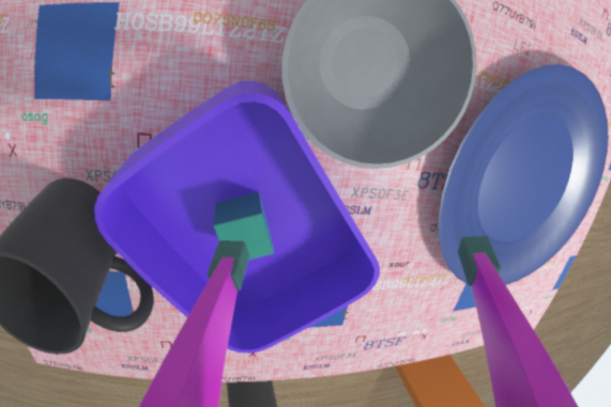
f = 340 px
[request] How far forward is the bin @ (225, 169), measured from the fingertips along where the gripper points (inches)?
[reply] Approx. 3.9 inches.
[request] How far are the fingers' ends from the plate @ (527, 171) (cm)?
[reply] The plate @ (527, 171) is 25.3 centimetres away.
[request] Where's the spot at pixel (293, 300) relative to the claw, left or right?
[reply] Left for the spot at pixel (293, 300).
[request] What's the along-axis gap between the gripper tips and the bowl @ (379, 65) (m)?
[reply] 0.139 metres ahead.
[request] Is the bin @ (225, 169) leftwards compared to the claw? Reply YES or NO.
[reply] YES.
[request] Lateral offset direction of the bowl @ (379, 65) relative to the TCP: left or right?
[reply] Right, that's it.
